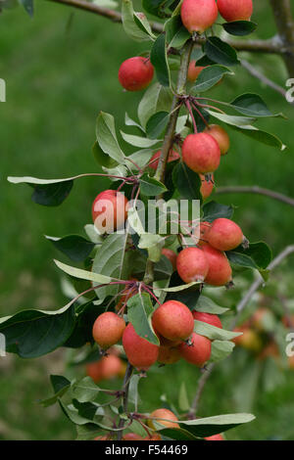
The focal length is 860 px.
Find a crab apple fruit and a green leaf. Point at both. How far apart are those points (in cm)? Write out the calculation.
Crab apple fruit: pixel (138, 349), depth ≈ 65.2 cm
Green leaf: pixel (208, 425), depth ≈ 65.7 cm
Offset across the image ≈ 7.9 cm
Depth offset = 65.7 − 65.2 = 0.5 cm
Total distance = √(offset across the image² + depth offset²) = √(7.9² + 0.5²) = 7.9 cm
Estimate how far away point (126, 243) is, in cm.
71.5
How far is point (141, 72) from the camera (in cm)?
73.5
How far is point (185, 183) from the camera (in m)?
0.705
